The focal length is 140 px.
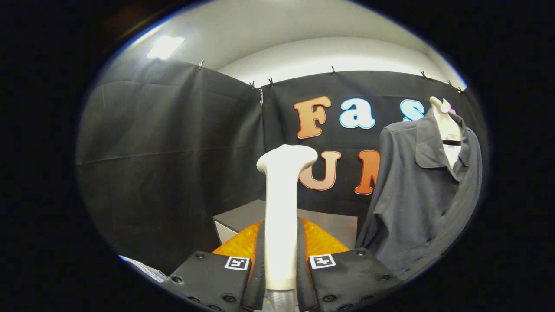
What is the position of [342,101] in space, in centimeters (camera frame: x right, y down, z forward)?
(49.5, -56.3, 98.0)

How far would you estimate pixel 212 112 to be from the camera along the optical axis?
2.766 feet

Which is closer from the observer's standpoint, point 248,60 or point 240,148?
point 240,148

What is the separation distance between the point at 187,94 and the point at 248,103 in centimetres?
64.4

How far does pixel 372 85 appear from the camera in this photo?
0.821m

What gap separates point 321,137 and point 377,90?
69.4cm

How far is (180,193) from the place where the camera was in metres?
0.634

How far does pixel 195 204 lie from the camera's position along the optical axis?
0.716 meters

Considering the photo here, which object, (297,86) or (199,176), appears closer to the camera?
(199,176)

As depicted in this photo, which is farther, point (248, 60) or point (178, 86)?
point (248, 60)

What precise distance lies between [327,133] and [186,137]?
3.248 feet

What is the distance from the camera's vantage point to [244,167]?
44.68 inches

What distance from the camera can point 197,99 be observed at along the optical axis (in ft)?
2.338

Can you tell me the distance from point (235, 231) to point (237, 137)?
822 millimetres

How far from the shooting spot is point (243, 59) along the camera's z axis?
1.716m

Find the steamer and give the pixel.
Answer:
(282, 208)

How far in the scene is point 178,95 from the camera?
0.579 m

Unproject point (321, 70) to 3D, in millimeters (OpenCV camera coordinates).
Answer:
(401, -1034, 1082)
